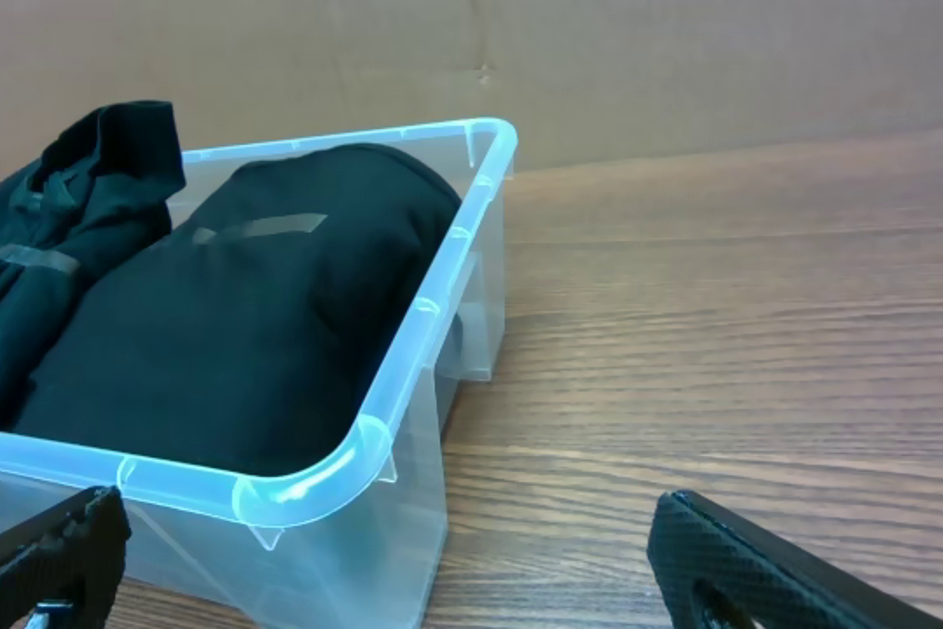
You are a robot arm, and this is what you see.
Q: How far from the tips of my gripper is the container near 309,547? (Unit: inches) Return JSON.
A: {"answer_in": 3.7}
